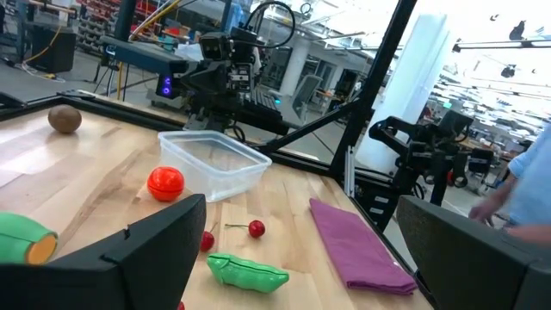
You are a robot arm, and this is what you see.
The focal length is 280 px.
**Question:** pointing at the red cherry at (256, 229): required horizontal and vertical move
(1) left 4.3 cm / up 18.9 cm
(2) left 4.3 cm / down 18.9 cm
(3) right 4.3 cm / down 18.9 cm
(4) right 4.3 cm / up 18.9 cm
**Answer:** 2

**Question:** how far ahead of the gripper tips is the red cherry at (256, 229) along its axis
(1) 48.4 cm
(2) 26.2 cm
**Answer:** 2

